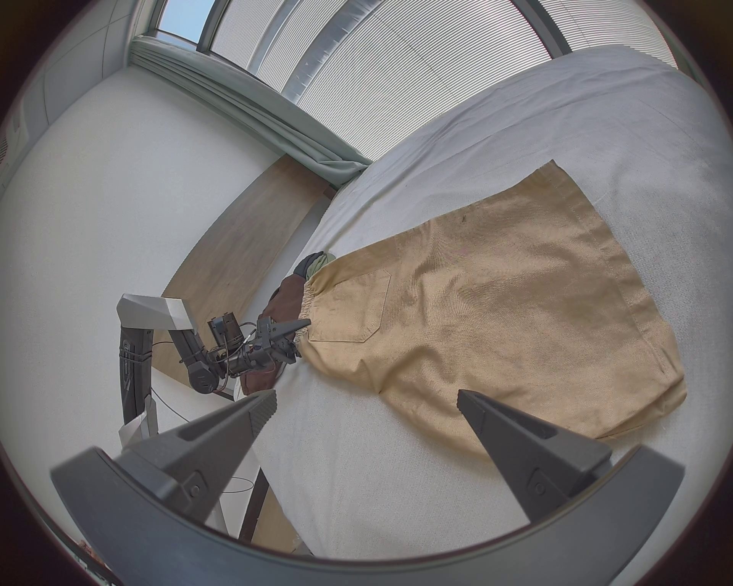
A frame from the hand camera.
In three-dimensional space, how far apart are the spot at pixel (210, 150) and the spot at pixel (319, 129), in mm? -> In the real scene, the spot at pixel (210, 150) and the spot at pixel (319, 129) are separated by 703 mm, point to point.
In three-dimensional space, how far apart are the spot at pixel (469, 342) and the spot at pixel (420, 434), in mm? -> In the real scene, the spot at pixel (469, 342) and the spot at pixel (420, 434) are separated by 96 mm, point to point.
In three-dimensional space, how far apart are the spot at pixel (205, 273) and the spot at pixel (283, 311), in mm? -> In the real scene, the spot at pixel (205, 273) and the spot at pixel (283, 311) are separated by 611 mm, point to point.
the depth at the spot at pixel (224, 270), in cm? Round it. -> The range from the camera to the spot at pixel (224, 270) is 84 cm.
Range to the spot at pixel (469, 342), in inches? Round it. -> The depth of the spot at pixel (469, 342) is 6 in.
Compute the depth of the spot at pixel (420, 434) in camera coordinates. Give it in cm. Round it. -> Seen from the camera, the spot at pixel (420, 434) lies at a depth of 16 cm.
